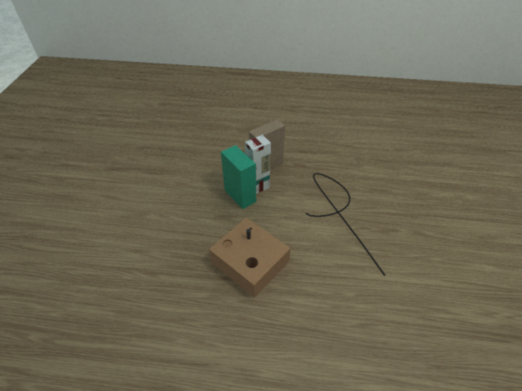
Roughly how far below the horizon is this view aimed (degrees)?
About 48 degrees.

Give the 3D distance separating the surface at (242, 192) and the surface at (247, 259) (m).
About 0.143 m.

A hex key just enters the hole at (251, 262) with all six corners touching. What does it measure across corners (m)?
About 0.021 m.

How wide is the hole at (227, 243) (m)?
About 0.017 m.

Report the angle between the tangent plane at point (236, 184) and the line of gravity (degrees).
About 0 degrees.

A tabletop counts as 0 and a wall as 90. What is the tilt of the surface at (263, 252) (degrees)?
About 0 degrees.

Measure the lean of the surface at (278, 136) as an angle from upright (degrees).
About 0 degrees.

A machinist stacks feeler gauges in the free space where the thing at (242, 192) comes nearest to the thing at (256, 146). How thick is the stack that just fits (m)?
About 0.007 m.

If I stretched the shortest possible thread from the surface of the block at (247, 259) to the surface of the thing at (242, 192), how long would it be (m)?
About 0.054 m.

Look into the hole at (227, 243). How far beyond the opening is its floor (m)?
About 0.005 m.

